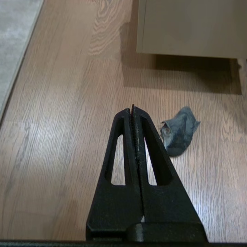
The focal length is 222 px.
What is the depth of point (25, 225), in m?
0.67
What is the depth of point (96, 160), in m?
0.73
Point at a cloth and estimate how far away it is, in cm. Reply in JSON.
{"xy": [178, 133], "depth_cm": 68.7}
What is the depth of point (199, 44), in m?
0.70
